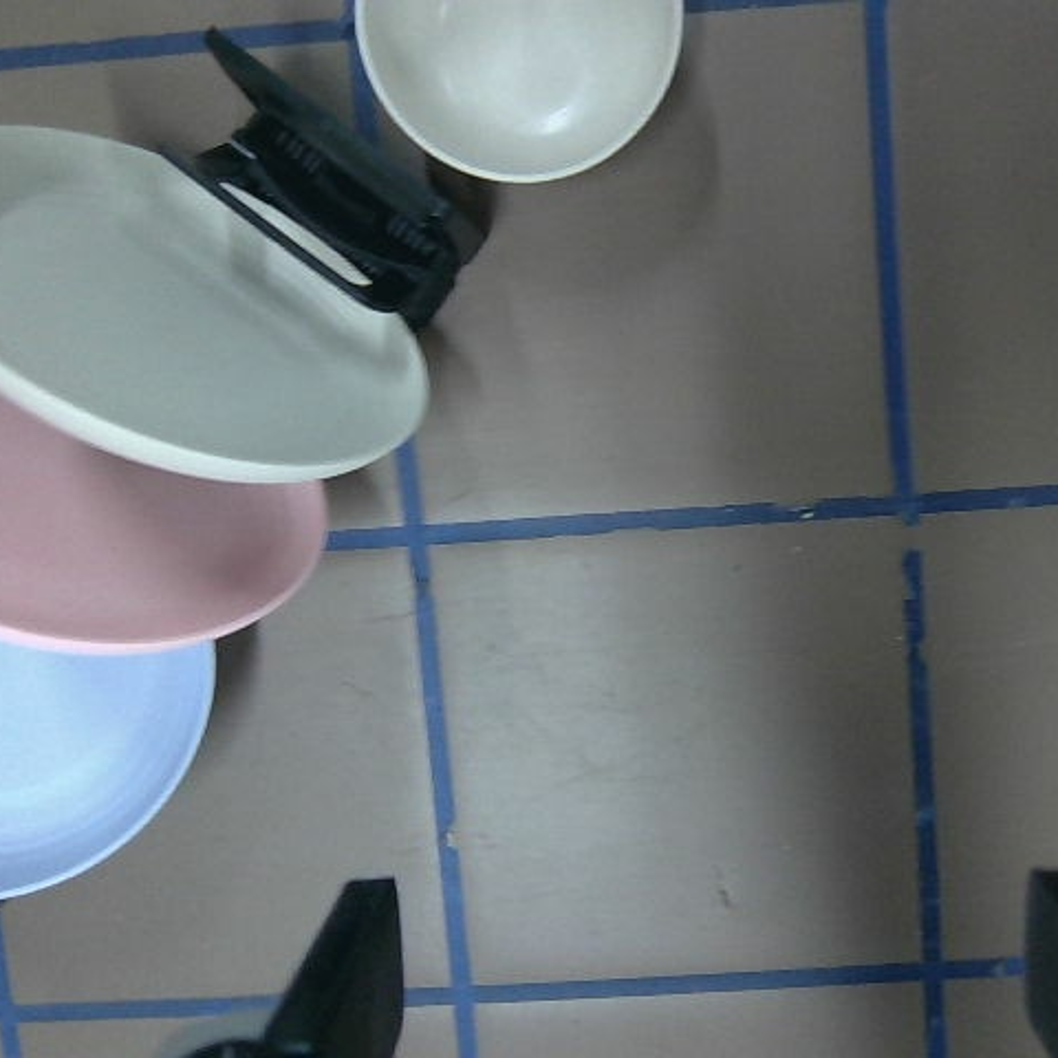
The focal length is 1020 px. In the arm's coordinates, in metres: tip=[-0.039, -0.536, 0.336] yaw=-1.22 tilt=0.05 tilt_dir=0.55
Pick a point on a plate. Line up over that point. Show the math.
Plate: pixel (93, 285)
Where the gripper would land: (664, 607)
Error right in the image ≈ -0.218 m
Error up in the image ≈ 0.144 m
Image right, in the arm's axes = (cos(yaw), sin(yaw)) = (cos(-1.22), sin(-1.22)) = (0.344, -0.939)
Image up, in the arm's axes = (-sin(yaw), cos(yaw)) = (0.939, 0.344)
Move = error right · image right + error up · image up = -0.218 · (0.344, -0.939) + 0.144 · (0.939, 0.344) = (0.060, 0.254) m
Target = tip + move = (-0.039, -0.536) + (0.060, 0.254) = (0.021, -0.282) m
Distance to move = √(0.060² + 0.254²) = 0.261 m
Lined up before the move (within 0.02 m)? 0.261 ≥ 0.02, so no
